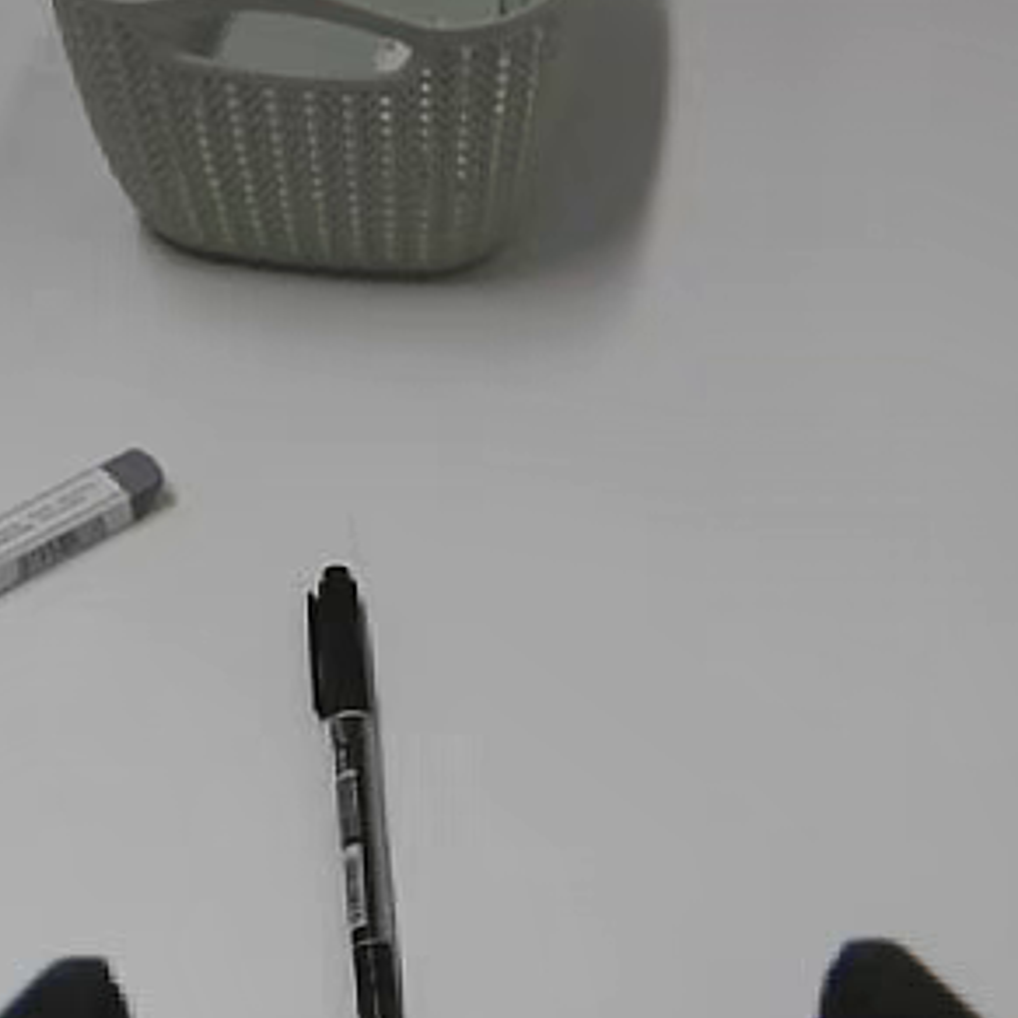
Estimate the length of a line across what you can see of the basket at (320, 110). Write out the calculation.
Physical span ≈ 13.4 cm
Edges: (85, 115), (554, 115)
Apparent span = 554 - 85 = 469 px
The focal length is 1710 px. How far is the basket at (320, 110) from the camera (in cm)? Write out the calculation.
Depth = focal length × physical span / apparent span = 1710 × 13.4 / 469 = 48.9 cm
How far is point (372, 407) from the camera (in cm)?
49.1
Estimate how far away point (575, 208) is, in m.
0.549
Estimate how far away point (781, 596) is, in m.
0.451
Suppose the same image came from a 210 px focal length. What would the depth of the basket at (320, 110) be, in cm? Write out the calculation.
Depth = focal length × physical span / apparent span = 210 × 13.4 / 469 = 6.0 cm
